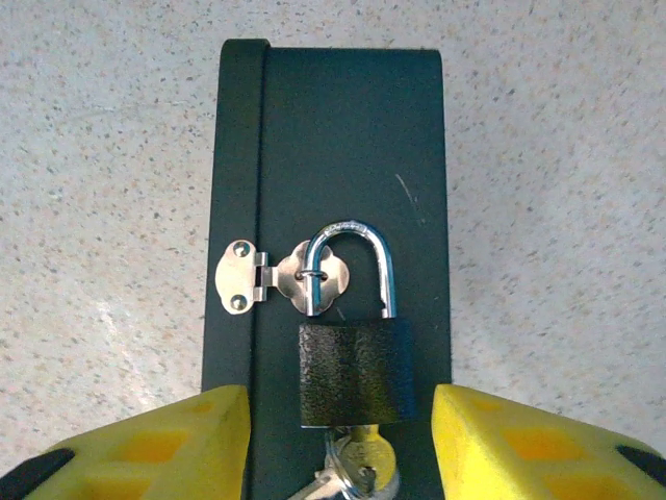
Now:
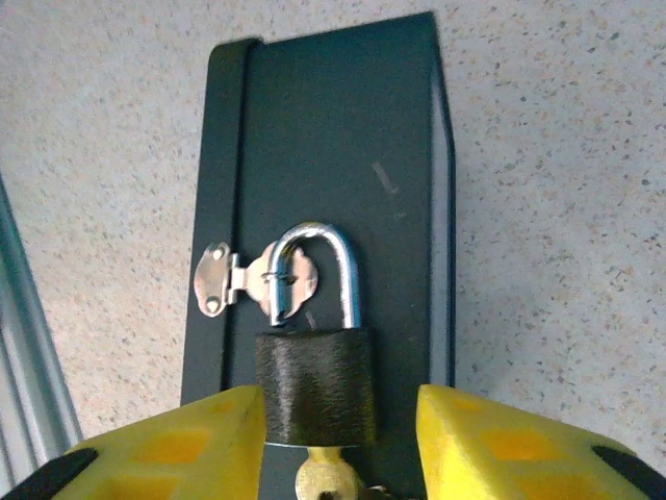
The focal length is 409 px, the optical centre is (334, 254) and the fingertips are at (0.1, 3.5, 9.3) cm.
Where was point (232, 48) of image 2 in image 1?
[247, 46]
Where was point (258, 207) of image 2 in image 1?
[282, 207]
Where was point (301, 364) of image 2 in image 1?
[351, 350]
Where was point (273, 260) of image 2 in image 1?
[306, 259]
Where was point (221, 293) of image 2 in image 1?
[248, 291]
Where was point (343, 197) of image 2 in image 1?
[369, 201]
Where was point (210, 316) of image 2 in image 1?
[235, 314]
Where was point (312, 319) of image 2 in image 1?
[339, 312]
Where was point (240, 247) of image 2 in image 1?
[264, 246]
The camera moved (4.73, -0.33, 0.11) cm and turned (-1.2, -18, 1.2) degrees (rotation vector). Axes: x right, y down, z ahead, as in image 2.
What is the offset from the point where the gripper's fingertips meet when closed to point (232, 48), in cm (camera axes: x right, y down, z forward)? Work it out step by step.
In image 1: (247, 46)
Lens distortion: small
Without the rotation = (247, 46) rotated by (1.2, 18, -1.2) degrees = (372, 40)
Parallax in x = 372 - 232 = 140 px
Pixels from centre = 372 - 334 = 38 px
Depth = (focal length · move right - pixels from centre · move ahead) / parallax = (409 · 4.73 - 38 · 0.11) / 140 = (1934.57 - 4.18) / 140 = 1930.39 / 140 = 13.8 cm
Right of the camera = (x - centre x) · depth / focal length = (232 - 334) · 13.8 / 409 = -3.4 cm
Down from the camera = (y - centre y) · depth / focal length = (48 - 254) · 13.8 / 409 = -7.0 cm
From the fingertips = (right, down, depth) - fingertips = (-3.4, -7.0, 13.8) - (0.1, 3.5, 9.3) = (-3.5, -10.5, 4.5) cm
If I closed now, would that point be between the fingertips? no
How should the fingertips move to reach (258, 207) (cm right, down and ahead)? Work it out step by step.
In image 1: (282, 207)
Lens distortion: small
Without the rotation = (282, 207) rotated by (1.2, 18, -1.2) degrees = (411, 197)
Parallax in x = 411 - 258 = 153 px
Pixels from centre = 411 - 334 = 77 px
Depth = (focal length · move right - pixels from centre · move ahead) / parallax = (409 · 4.73 - 77 · 0.11) / 153 = (1934.57 - 8.47) / 153 = 1926.1 / 153 = 12.6 cm
Right of the camera = (x - centre x) · depth / focal length = (258 - 334) · 12.6 / 409 = -2.3 cm
Down from the camera = (y - centre y) · depth / focal length = (207 - 254) · 12.6 / 409 = -1.4 cm
From the fingertips = (right, down, depth) - fingertips = (-2.3, -1.4, 12.6) - (0.1, 3.5, 9.3) = (-2.4, -4.9, 3.3) cm
If I closed now, would that point be between the fingertips? no
